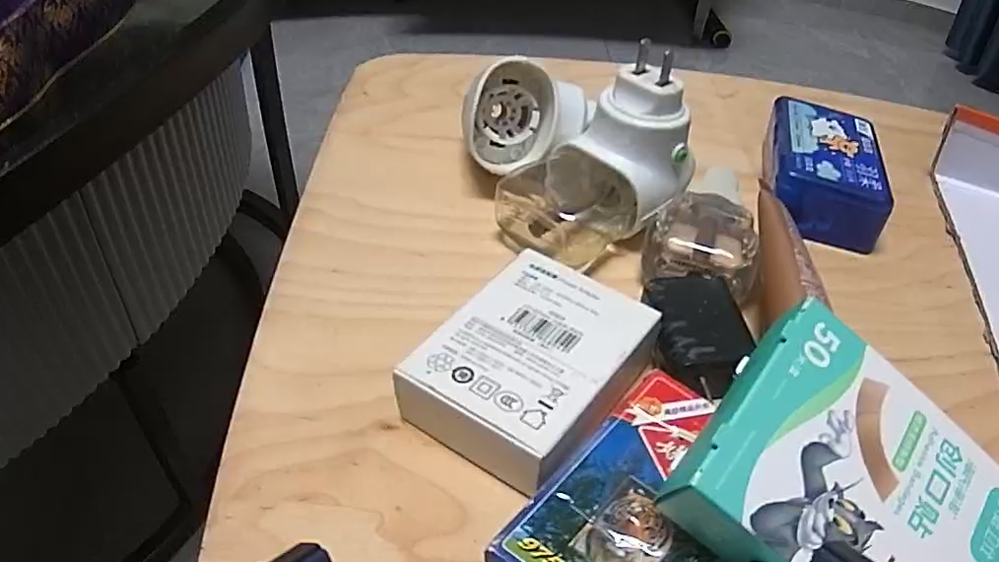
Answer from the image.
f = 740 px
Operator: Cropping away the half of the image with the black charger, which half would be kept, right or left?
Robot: left
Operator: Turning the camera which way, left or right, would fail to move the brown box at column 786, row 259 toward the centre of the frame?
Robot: left
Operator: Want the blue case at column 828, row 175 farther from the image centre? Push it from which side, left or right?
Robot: left
